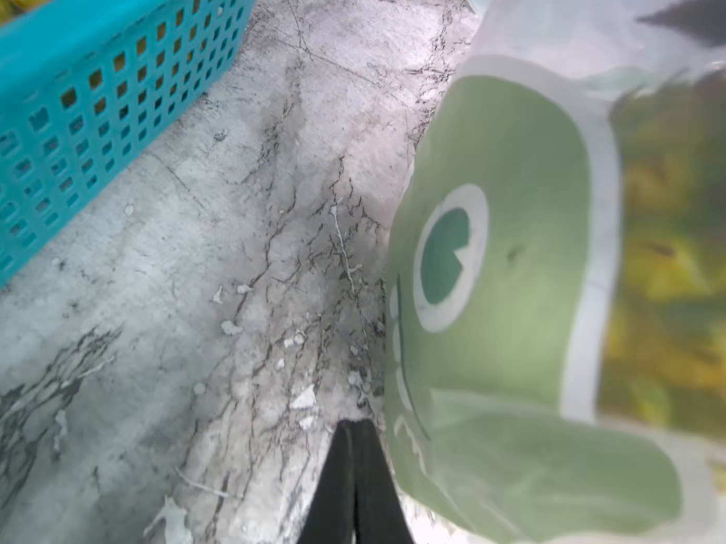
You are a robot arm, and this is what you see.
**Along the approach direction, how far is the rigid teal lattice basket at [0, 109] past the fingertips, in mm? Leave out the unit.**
14

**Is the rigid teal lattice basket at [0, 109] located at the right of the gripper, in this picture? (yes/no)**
no

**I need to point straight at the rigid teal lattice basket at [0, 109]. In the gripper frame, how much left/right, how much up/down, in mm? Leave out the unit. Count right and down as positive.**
(-73, -78)

